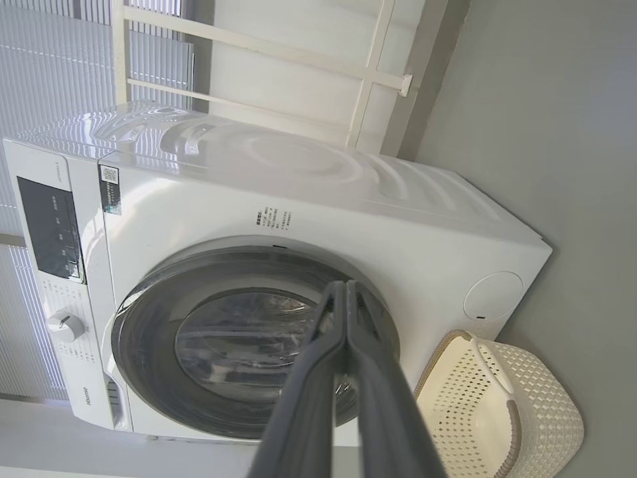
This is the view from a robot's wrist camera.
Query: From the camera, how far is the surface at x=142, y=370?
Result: Estimated at 52.1 centimetres.
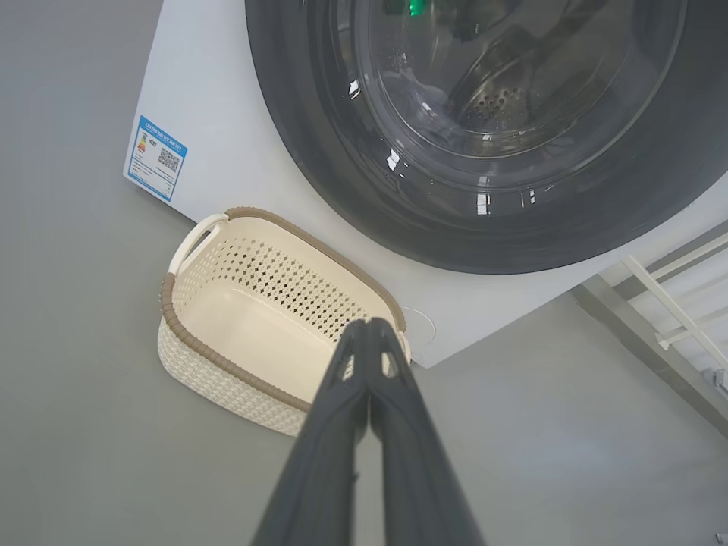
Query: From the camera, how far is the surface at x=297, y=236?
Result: Estimated at 48.4 centimetres.
